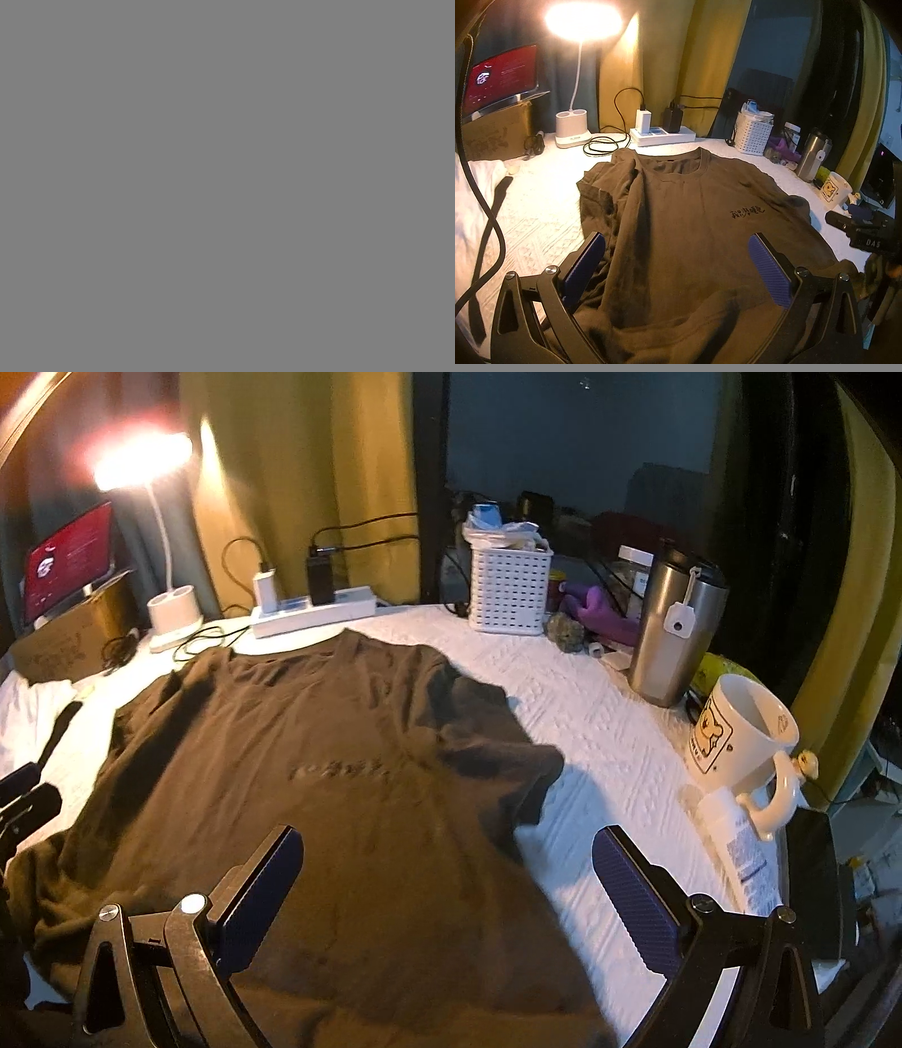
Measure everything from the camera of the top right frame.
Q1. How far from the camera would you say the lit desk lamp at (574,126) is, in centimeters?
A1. 38.3 centimeters

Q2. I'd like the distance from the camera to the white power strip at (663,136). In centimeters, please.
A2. 45.2 centimeters

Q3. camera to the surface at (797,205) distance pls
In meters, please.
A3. 0.283 meters

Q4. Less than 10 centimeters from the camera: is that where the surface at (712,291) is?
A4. No

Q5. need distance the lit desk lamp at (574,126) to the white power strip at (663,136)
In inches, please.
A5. 9.9 inches

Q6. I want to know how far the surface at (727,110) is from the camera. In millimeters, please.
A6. 501 millimeters

